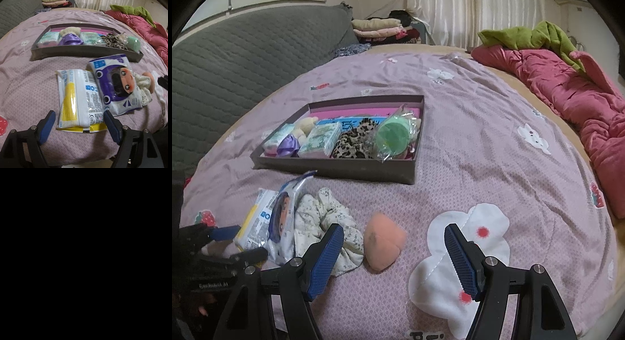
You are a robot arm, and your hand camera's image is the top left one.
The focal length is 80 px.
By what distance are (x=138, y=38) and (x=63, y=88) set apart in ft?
1.953

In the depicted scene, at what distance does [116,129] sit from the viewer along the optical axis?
6.7cm

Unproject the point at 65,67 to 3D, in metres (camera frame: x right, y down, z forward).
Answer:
(-0.036, -0.034, 0.152)

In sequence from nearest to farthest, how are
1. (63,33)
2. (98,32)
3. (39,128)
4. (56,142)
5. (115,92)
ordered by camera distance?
(39,128), (56,142), (115,92), (63,33), (98,32)

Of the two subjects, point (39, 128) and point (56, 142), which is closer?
point (39, 128)

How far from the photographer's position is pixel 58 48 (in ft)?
0.463

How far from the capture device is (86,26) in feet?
0.946

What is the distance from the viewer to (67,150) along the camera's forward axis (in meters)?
0.080

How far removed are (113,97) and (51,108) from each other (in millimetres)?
97

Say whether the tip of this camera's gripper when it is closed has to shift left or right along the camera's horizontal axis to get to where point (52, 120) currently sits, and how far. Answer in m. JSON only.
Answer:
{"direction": "left", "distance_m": 0.034}

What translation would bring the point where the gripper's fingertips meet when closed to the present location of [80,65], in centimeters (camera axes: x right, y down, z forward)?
(0.0, -8.2, 3.0)

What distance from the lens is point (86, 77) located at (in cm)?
13.7

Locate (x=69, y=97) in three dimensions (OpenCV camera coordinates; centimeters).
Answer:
(-2.0, 1.8, 11.1)

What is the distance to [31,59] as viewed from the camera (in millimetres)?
154

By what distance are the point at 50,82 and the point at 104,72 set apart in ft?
0.311

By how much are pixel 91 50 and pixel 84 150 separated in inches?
7.15

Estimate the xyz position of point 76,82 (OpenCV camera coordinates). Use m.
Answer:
(-0.013, -0.002, 0.126)

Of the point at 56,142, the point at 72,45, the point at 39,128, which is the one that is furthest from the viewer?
the point at 72,45

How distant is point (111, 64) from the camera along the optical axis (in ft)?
0.437

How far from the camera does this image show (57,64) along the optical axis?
0.150m

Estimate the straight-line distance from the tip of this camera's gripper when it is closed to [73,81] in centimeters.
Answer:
5.0

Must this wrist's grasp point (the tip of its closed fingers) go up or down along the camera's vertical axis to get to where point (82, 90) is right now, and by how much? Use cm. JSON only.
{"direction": "up", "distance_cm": 3.5}

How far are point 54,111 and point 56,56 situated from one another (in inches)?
4.30

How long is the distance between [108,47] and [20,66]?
197mm

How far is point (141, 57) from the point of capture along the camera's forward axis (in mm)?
185

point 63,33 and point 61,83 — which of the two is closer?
point 61,83

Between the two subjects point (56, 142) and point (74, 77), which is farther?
point (74, 77)
